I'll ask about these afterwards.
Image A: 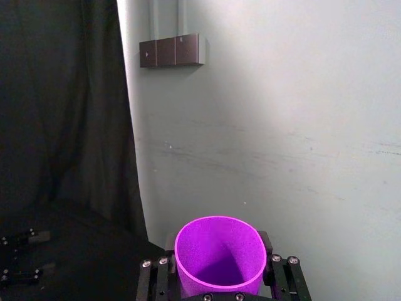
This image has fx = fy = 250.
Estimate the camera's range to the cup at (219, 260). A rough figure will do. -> 6 in
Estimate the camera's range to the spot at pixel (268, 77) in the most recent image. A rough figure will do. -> 27 in
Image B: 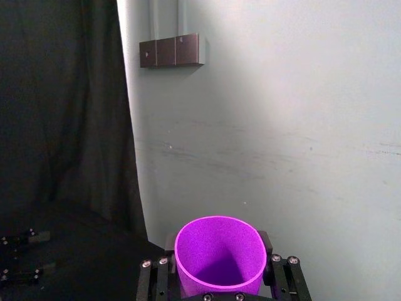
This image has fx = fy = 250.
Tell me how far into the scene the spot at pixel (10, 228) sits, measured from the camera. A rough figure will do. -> 28 in
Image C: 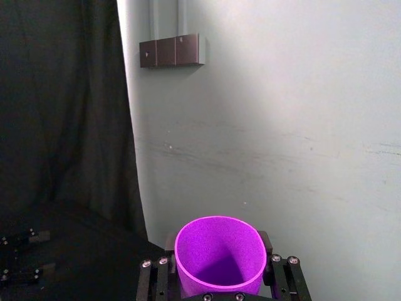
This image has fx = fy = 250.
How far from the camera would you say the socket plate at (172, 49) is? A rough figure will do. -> 32 in
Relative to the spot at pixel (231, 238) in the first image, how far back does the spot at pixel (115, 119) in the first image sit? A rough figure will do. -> 31 in
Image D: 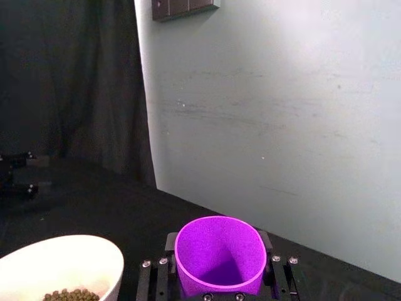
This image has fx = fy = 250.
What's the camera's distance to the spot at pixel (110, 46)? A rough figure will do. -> 35 in
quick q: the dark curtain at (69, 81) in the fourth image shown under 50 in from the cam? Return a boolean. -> True
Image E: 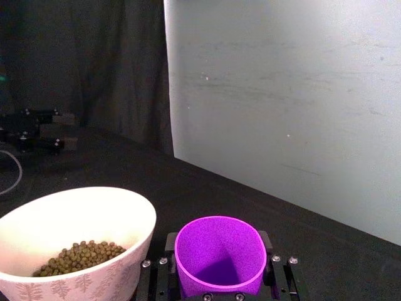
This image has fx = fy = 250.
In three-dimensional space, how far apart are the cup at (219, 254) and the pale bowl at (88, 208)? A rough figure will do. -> 7 in
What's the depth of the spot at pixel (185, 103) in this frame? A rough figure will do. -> 37 in
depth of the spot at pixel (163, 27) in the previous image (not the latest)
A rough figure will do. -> 35 in
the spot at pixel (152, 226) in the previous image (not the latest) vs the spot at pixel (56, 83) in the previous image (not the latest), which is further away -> The spot at pixel (56, 83) in the previous image (not the latest)
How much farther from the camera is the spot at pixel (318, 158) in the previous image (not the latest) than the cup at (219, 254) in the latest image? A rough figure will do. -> 18 in
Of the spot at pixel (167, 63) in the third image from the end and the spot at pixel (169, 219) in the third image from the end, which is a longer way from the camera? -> The spot at pixel (169, 219) in the third image from the end
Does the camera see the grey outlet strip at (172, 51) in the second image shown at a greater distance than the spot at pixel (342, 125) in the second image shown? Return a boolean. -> True
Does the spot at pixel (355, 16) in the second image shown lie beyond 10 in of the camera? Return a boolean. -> True
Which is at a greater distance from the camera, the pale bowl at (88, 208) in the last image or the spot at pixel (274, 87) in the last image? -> The spot at pixel (274, 87) in the last image
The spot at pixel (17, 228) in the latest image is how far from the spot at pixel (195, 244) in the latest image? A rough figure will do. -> 7 in
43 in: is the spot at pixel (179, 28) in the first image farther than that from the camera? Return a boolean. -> False
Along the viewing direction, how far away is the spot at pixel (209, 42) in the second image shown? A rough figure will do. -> 30 in
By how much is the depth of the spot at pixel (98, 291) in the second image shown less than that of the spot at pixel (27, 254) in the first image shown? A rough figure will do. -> 4 in
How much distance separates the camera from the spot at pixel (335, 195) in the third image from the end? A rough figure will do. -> 25 in
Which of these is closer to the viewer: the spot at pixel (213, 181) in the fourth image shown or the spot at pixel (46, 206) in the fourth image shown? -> The spot at pixel (46, 206) in the fourth image shown
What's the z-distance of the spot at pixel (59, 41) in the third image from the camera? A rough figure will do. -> 32 in
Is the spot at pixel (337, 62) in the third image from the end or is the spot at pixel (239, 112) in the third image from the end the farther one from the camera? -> The spot at pixel (239, 112) in the third image from the end
